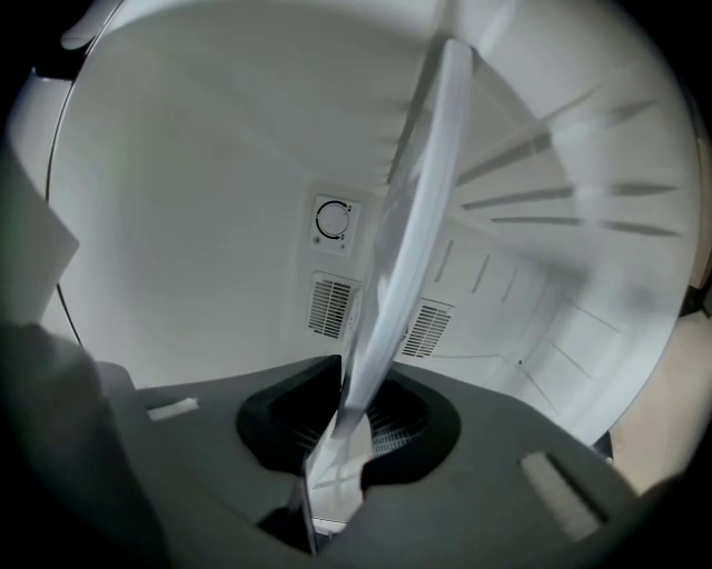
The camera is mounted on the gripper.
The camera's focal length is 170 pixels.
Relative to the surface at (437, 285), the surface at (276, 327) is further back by 4.6 centimetres.
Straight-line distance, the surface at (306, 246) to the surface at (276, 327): 14.6 centimetres.
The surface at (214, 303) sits 25.4 centimetres from the camera.
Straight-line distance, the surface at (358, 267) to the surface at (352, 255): 1.8 centimetres.
